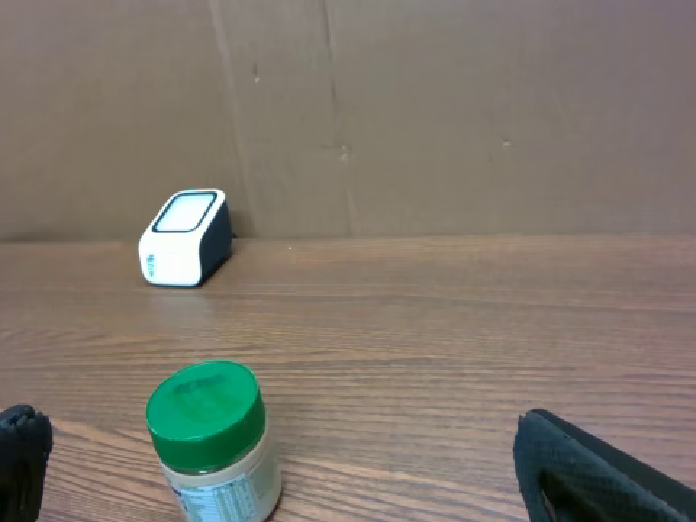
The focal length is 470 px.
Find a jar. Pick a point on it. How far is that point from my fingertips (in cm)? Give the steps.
Where the fingertips would meet: pixel (290, 431), depth ≈ 9.5 cm
Jar: pixel (206, 413), depth ≈ 25.5 cm
Forward = object depth − fingertip depth = 25.5 − 9.5 = 16.0 cm
Right of the fingertips ≈ -4.6 cm
Down from the fingertips ≈ 4.9 cm
Straight-line distance = √(forward² + right² + down²) = √(16.0² + (-4.6)² + 4.9²) = 17.4 cm
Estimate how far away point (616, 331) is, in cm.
38.7
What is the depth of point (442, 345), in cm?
40.7
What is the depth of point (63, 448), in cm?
36.6
